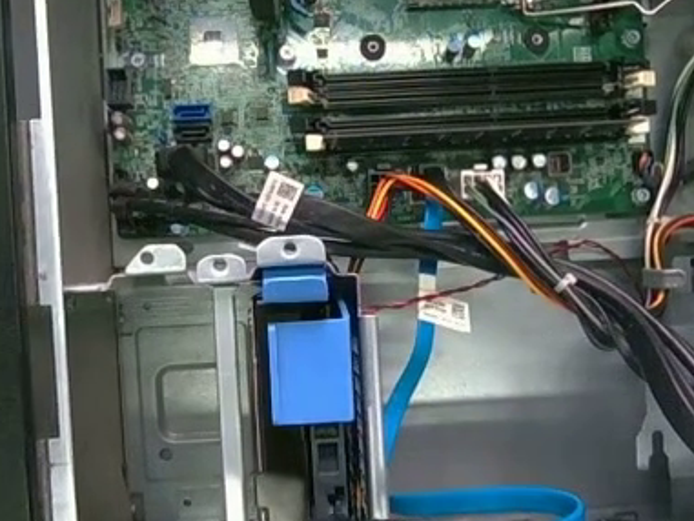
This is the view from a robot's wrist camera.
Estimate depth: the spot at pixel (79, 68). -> 27.4 cm.
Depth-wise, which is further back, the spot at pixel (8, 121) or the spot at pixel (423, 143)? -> The spot at pixel (423, 143).
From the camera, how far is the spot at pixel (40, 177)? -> 16.9 cm.
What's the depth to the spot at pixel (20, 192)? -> 16.6 cm.
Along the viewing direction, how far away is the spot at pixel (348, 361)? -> 18.5 cm.
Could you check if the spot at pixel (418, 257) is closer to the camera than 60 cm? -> Yes.
